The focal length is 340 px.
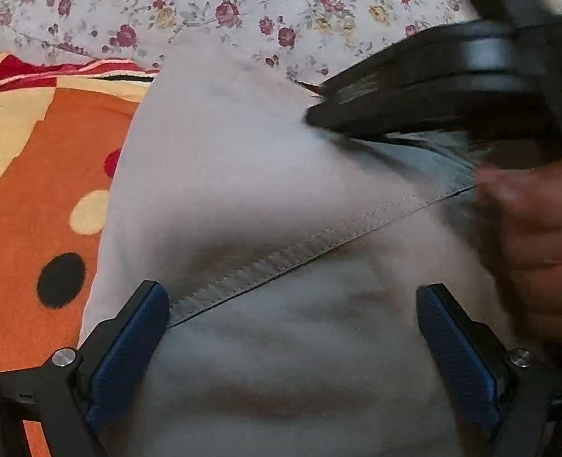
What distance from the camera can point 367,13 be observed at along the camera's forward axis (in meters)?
0.312

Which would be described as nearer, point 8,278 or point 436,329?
point 436,329

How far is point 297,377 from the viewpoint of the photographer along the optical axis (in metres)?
0.105

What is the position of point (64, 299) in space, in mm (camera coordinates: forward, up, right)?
(134, -36, -101)

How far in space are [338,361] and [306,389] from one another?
0.014 m

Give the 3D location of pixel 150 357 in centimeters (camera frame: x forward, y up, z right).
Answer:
(10.0, -4.3, -4.2)

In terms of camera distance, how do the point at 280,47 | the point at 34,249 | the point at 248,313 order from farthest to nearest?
the point at 280,47, the point at 34,249, the point at 248,313

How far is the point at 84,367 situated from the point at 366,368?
87mm

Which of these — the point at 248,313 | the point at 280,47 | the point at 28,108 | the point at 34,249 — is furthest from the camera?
the point at 280,47

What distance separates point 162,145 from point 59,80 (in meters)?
0.228

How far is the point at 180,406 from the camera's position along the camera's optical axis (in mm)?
99

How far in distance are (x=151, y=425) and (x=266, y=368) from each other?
1.77 inches

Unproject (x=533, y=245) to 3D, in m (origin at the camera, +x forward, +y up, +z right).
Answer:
(0.094, -0.008, 0.086)

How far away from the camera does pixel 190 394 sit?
0.102 m

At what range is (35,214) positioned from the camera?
0.536 feet

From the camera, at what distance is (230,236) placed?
0.395 feet

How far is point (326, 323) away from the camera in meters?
0.114

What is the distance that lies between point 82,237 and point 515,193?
0.197 meters

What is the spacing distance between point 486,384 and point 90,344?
10.1cm

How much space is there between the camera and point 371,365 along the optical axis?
108mm

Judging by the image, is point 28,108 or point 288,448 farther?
point 28,108

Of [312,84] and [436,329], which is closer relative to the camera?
[436,329]

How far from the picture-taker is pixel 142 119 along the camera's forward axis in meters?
0.162
